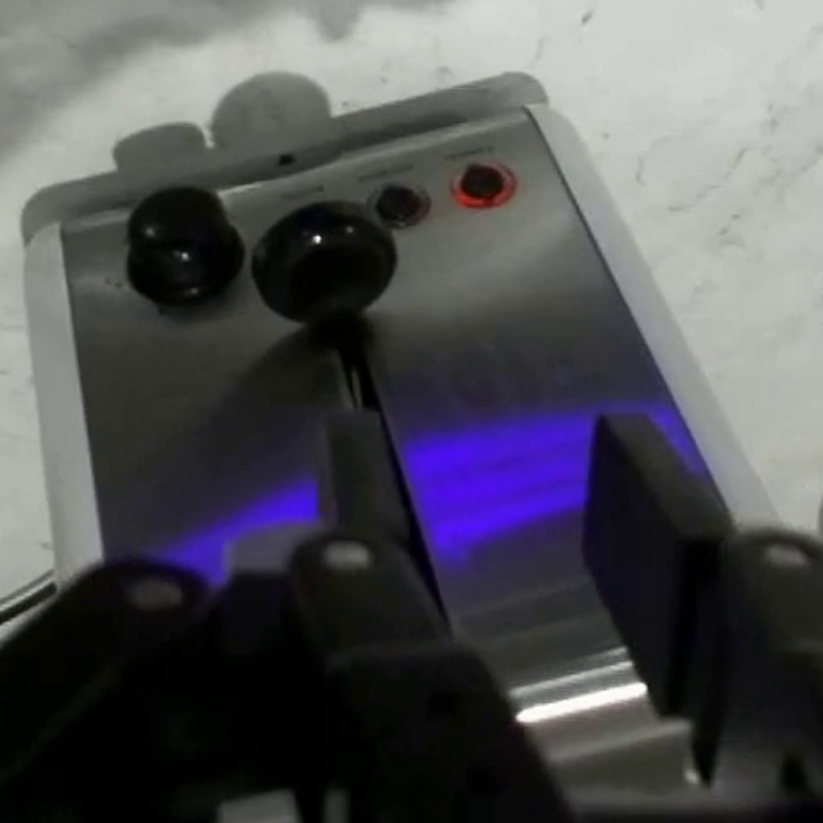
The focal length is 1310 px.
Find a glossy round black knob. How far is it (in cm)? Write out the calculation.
Pixel: (330, 249)
Edge pixels: (271, 305), (377, 220)
Apparent span = √((377 - 271)² + (305 - 220)²) = 136 px
True span ≈ 3.1 cm
Depth = focal length × true span / apparent span = 1310 × 3.1 / 136 = 29.9 cm
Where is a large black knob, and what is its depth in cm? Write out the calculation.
Pixel: (186, 249)
Edge pixels: (186, 186), (186, 305)
Apparent span = 305 - 186 = 119 px
True span ≈ 2.9 cm
Depth = focal length × true span / apparent span = 1310 × 2.9 / 119 = 31.9 cm
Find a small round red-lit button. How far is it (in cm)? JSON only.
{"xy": [480, 186], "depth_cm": 33.8}
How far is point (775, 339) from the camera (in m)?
0.504
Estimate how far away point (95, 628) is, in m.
0.113
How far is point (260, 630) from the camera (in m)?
0.123
